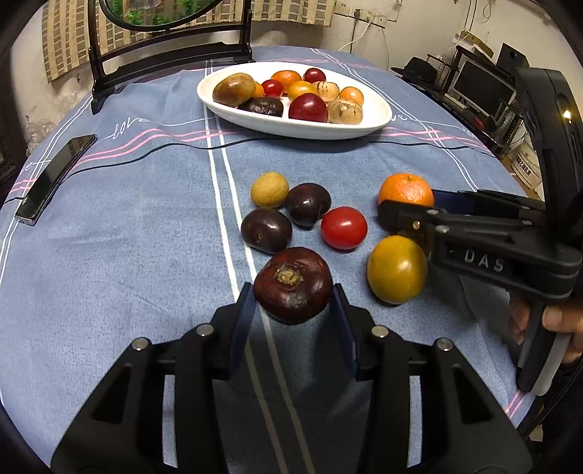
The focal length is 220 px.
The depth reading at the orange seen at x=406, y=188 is 15 cm.
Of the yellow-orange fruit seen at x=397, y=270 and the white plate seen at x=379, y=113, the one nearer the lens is the yellow-orange fruit.
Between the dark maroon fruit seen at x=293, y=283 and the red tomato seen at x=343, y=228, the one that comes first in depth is the dark maroon fruit.
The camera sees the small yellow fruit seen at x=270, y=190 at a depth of 15 cm.
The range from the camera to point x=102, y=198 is 15 cm.
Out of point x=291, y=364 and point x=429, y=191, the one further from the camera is point x=429, y=191.
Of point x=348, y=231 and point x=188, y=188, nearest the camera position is point x=348, y=231.
